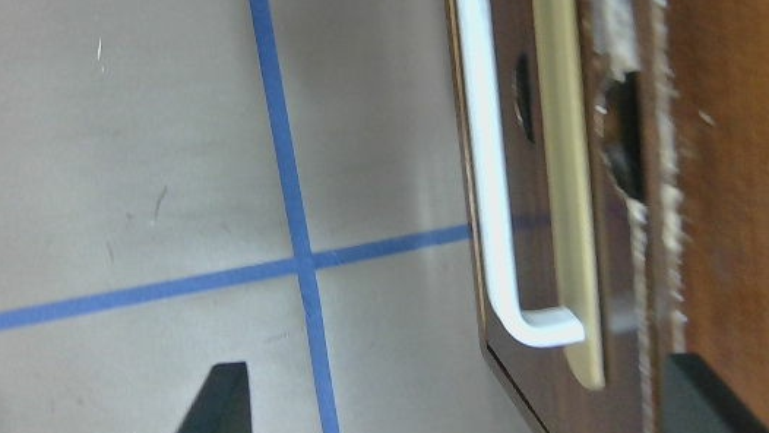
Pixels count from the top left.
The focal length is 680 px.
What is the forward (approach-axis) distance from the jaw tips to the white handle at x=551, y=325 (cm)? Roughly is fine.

8 cm

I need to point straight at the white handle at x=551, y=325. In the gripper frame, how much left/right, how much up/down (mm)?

right: 42 mm, down: 22 mm

